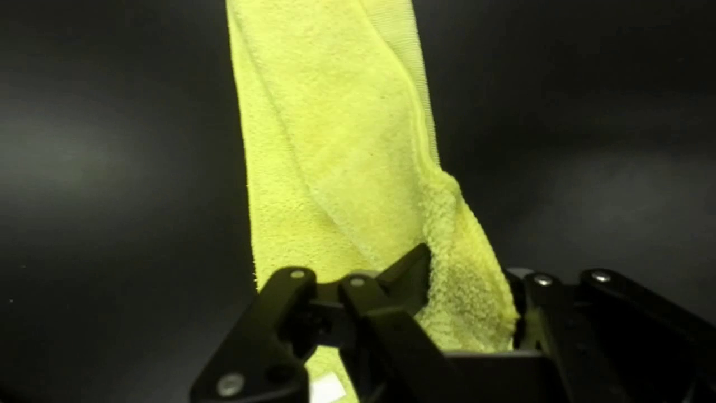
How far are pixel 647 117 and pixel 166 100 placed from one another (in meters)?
0.328

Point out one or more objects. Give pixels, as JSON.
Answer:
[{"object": "yellow towel", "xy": [335, 128]}]

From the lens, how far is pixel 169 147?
0.272 meters

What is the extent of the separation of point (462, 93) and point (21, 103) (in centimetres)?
29.2

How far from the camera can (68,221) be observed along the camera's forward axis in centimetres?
27.6

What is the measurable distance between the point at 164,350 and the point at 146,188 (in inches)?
4.34

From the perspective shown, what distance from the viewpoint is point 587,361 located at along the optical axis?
3.35 inches

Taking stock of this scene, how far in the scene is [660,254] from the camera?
28.4 centimetres

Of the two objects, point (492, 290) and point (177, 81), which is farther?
point (177, 81)

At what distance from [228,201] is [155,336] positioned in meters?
0.104

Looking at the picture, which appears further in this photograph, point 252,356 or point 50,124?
point 50,124

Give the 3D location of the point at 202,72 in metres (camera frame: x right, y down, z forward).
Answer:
(-0.101, -0.084, 0.264)

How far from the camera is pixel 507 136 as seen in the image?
0.286 meters

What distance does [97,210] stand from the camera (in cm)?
27.5

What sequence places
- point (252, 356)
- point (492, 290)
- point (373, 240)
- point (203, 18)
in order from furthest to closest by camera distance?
point (203, 18)
point (373, 240)
point (492, 290)
point (252, 356)

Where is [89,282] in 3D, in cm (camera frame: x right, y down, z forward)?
(-18.2, 5.3, 27.7)

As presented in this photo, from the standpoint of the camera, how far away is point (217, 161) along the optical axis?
0.273m

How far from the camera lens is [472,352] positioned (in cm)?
9.9
